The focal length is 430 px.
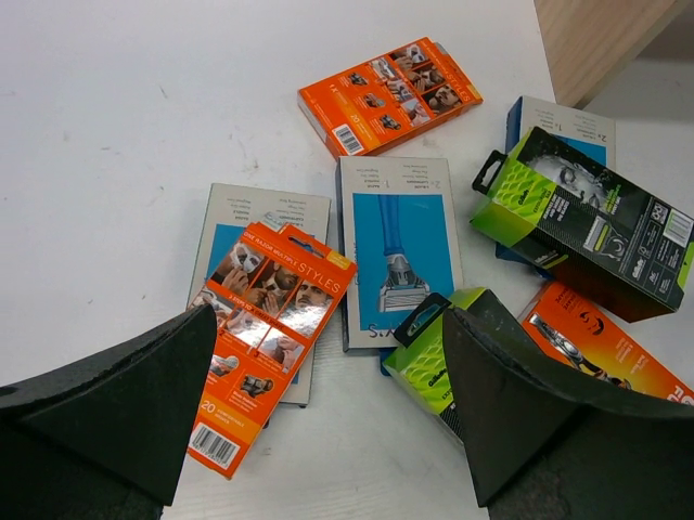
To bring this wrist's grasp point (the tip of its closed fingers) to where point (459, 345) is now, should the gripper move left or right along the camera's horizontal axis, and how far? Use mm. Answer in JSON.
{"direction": "right", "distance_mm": 40}

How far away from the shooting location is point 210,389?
1.037 feet

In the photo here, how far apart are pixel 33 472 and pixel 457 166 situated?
18.37 inches

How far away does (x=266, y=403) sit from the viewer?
319mm

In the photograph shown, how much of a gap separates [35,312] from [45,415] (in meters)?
0.383

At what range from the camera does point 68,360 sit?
36.5cm

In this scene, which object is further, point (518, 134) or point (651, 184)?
point (651, 184)

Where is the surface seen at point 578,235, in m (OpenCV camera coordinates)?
(0.200, -0.025, 0.363)

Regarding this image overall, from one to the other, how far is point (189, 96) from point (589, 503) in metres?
0.494

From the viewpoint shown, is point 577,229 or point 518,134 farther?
point 518,134

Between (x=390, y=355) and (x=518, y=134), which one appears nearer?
(x=390, y=355)

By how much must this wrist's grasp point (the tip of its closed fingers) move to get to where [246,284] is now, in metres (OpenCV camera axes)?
(-0.074, -0.001, 0.193)

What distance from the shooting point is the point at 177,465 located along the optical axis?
0.116m

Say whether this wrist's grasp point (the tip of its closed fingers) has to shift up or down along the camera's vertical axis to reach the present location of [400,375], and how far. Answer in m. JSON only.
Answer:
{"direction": "down", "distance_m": 0.066}

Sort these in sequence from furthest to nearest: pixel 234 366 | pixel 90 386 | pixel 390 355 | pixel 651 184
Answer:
pixel 651 184 → pixel 390 355 → pixel 234 366 → pixel 90 386

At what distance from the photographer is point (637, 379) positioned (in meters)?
0.397

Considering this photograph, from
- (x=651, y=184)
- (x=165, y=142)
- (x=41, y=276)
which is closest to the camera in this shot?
(x=41, y=276)

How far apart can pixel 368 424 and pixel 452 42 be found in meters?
0.460

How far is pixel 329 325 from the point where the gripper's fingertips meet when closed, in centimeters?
25.4

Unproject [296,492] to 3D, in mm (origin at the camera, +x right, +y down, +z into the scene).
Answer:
(-40, 191, 355)

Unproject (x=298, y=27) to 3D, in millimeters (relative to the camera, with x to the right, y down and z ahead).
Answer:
(-55, -283, 505)

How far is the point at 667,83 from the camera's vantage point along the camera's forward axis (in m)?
0.552

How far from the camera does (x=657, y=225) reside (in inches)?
14.80

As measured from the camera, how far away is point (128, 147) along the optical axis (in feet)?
1.415

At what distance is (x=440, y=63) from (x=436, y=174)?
5.98 inches

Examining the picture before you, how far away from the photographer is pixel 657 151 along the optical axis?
0.516m

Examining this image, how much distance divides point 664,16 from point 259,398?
0.478 m
